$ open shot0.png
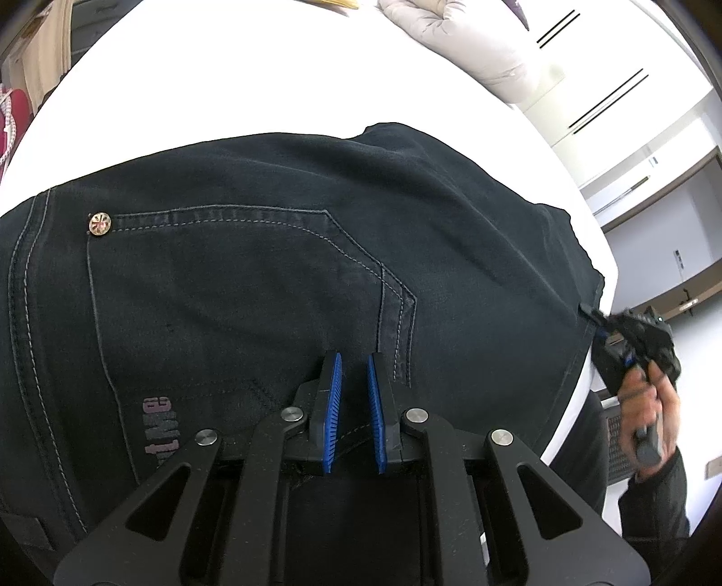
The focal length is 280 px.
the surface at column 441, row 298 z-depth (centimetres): 16.9
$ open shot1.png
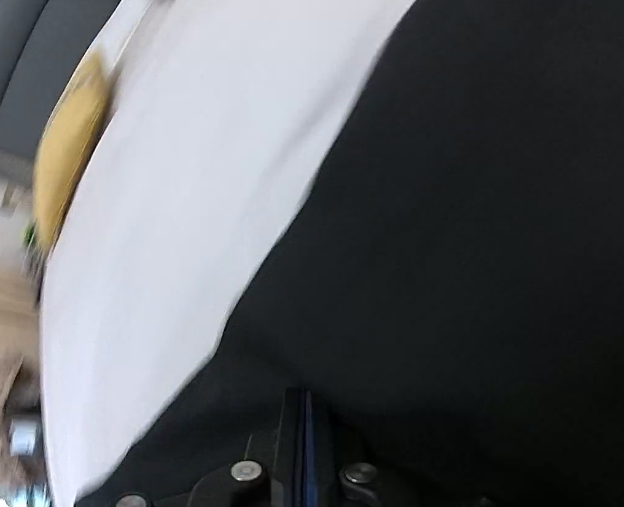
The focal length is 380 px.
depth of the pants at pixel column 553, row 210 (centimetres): 8.7
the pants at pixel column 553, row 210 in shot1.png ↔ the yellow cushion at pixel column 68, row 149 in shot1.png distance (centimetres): 87.3
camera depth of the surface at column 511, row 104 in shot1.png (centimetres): 10.0
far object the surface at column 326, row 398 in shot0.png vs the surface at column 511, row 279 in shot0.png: surface at column 511, row 279 in shot0.png
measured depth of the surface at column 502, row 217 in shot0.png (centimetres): 23.5
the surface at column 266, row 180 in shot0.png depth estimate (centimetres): 13.1
